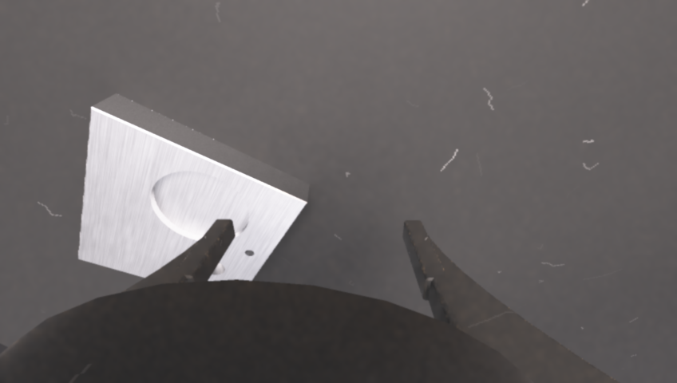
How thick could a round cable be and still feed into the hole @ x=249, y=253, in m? 0.005
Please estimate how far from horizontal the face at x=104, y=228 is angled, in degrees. 0
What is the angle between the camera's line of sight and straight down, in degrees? 37
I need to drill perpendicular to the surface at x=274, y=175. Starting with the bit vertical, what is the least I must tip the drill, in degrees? 90
